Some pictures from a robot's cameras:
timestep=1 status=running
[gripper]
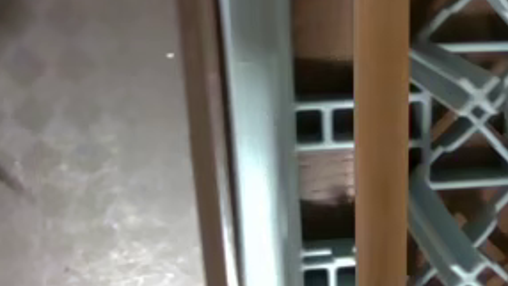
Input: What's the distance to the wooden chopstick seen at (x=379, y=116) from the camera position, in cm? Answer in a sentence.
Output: It's about 7.3 centimetres away.
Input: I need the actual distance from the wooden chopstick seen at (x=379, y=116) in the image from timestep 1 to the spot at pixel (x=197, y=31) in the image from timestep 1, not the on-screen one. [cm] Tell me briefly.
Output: Roughly 15.9 centimetres in a straight line.
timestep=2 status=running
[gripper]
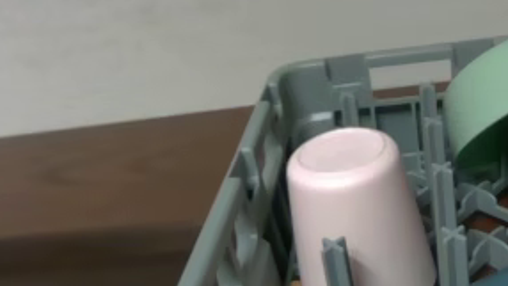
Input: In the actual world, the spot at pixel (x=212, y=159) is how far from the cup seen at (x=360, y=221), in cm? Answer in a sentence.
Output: It's about 30.0 centimetres.
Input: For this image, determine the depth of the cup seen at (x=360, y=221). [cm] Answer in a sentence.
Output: Its depth is about 26.5 centimetres.
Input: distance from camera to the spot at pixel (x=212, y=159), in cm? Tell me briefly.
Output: Approximately 55.2 centimetres.
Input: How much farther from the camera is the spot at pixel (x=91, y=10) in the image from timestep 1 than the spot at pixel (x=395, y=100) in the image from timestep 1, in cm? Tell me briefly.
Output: About 15.0 centimetres further away.
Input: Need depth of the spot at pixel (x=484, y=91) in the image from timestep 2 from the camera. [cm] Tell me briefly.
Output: 32.4 centimetres, roughly.
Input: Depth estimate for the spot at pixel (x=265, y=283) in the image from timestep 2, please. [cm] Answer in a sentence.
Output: I'd say 30.7 centimetres.
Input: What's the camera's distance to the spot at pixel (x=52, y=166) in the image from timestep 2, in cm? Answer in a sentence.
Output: That's 61.1 centimetres.
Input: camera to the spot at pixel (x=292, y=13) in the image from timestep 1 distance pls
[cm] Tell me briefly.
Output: Somewhere near 21.9 centimetres.
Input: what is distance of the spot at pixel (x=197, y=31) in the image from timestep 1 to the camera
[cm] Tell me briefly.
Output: Approximately 22.3 centimetres.
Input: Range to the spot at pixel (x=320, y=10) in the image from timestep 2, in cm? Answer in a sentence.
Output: I'd estimate 58.1 centimetres.
